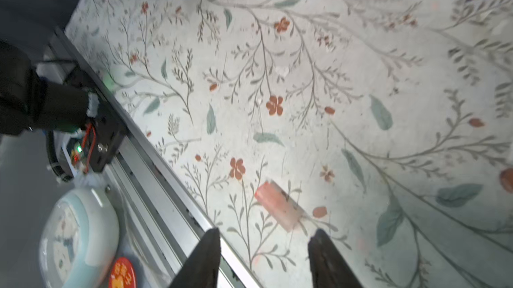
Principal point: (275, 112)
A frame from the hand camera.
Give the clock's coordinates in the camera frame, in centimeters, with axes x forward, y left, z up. (25.0, 20.9, -13.0)
